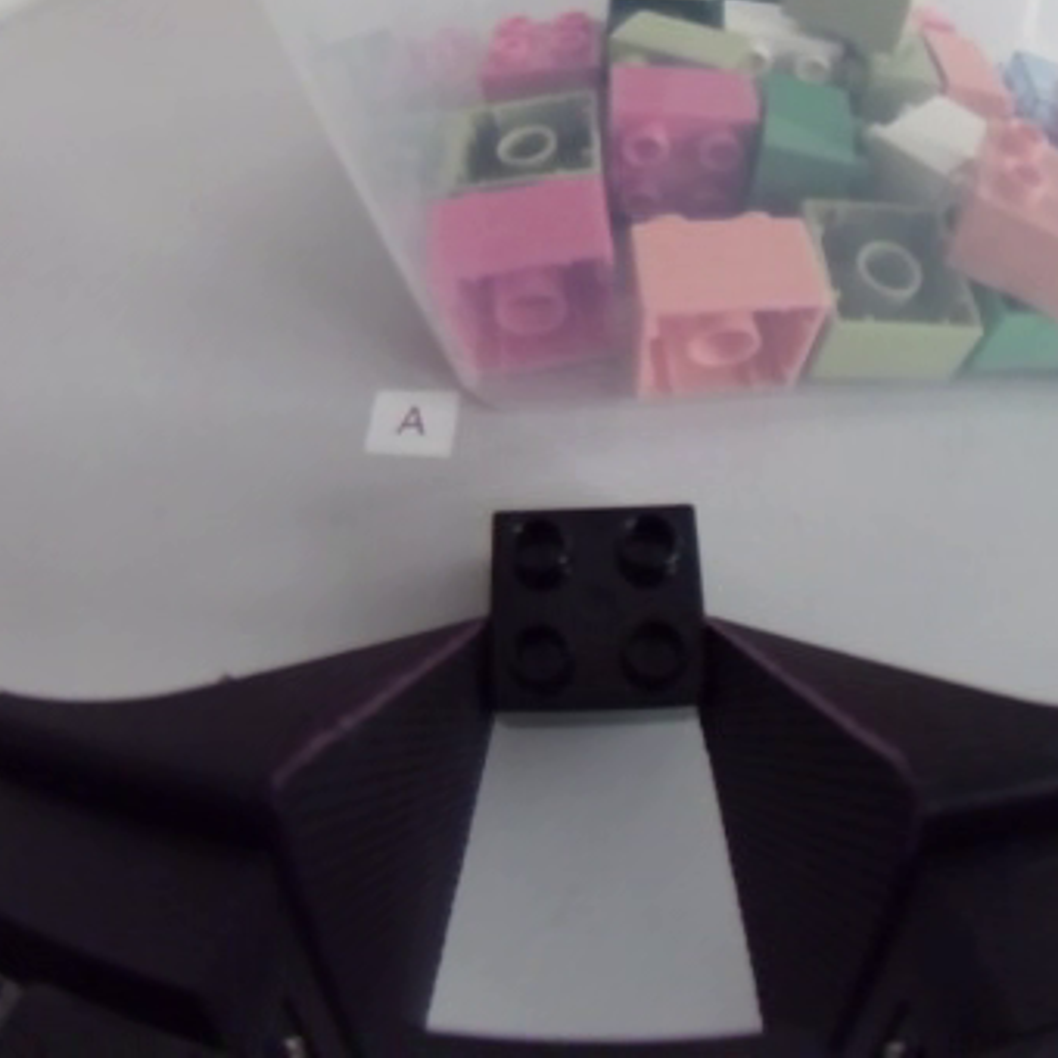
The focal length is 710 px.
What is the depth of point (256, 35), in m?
0.234
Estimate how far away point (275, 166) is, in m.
0.184
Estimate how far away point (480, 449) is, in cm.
13.4
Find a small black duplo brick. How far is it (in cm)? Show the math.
Pixel: (599, 599)
Endpoints: (490, 613), (701, 605)
Apparent span = √((701 - 490)² + (613 - 605)²) = 211 px
Real span ≈ 3.1 cm
Distance = focal length × real span / apparent span = 710 × 3.1 / 211 = 10.4 cm
